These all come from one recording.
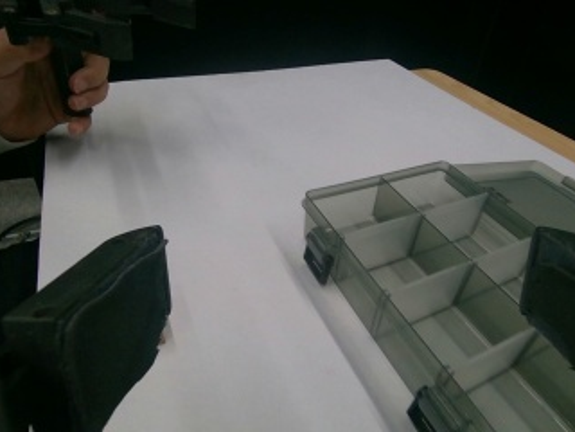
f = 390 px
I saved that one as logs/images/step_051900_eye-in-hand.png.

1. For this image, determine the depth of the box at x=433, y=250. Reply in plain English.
I'd estimate 25.4 cm.
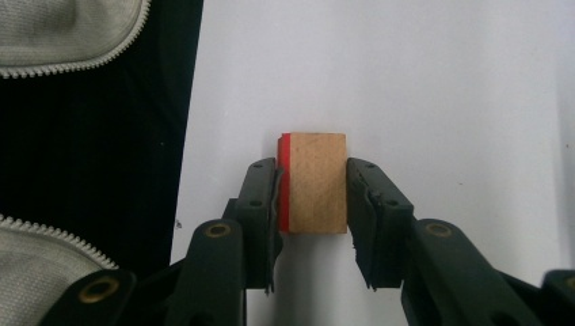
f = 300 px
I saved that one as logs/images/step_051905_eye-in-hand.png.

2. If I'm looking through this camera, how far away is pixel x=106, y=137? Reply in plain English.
Estimated at 18.1 cm.
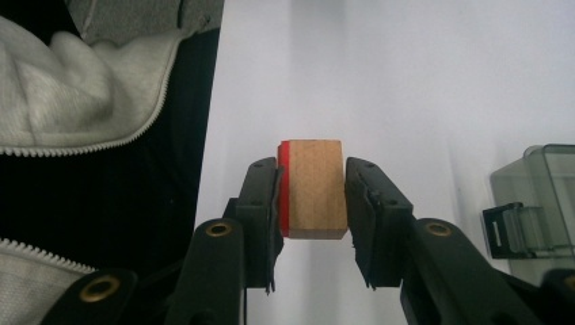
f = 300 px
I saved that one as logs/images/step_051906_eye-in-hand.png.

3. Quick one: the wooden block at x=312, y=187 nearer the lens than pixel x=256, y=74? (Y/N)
Y
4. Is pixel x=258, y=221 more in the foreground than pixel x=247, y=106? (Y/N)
Y
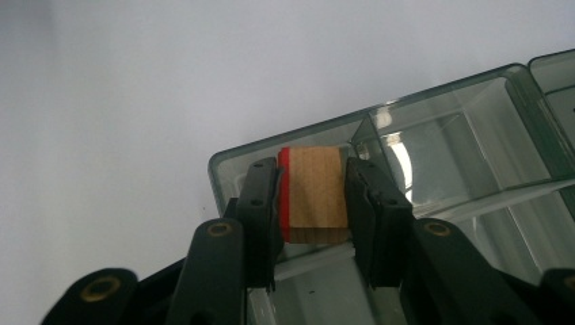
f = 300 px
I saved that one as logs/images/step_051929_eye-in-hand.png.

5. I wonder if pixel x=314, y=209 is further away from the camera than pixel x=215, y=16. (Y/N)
N
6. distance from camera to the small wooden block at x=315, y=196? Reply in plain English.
Estimated at 8.8 cm.
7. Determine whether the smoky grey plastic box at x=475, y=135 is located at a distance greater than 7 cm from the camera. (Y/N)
Y
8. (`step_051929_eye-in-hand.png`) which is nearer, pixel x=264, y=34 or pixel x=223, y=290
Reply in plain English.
It's pixel x=223, y=290.
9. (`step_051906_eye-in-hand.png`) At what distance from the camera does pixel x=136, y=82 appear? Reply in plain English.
Looks like 27.3 cm.
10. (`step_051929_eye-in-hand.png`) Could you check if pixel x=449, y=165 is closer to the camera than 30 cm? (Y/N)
Y
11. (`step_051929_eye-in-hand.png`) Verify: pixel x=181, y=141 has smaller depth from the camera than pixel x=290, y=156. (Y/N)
N
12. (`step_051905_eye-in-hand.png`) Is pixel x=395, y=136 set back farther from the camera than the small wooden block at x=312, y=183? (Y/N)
Y
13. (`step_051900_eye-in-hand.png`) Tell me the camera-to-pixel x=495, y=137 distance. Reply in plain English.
About 44.3 cm from the camera.
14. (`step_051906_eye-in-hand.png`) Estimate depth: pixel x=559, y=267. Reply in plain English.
12.6 cm from the camera.
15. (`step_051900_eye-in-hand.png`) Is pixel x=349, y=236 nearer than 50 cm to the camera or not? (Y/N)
Y
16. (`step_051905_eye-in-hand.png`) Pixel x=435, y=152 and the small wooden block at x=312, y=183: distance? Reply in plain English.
It's about 6.3 cm.
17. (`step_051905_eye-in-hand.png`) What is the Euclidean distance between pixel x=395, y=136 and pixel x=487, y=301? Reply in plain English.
The distance is about 8.2 cm.
